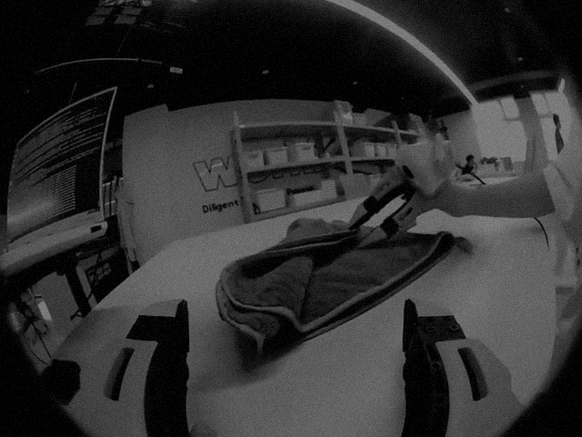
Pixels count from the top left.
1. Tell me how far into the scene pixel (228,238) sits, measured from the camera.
It's about 0.70 m away.
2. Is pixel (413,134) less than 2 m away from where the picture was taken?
no
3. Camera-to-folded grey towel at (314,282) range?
I'd estimate 0.20 m.
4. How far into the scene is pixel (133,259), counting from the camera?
About 1.71 m.
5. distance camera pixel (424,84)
The depth is 2.70 m.
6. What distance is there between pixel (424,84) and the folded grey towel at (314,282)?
Best guess: 4.80 m.
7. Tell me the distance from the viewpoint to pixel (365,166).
Approximately 3.68 m.
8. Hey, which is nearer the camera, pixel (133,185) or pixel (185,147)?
Pixel (133,185) is in front.
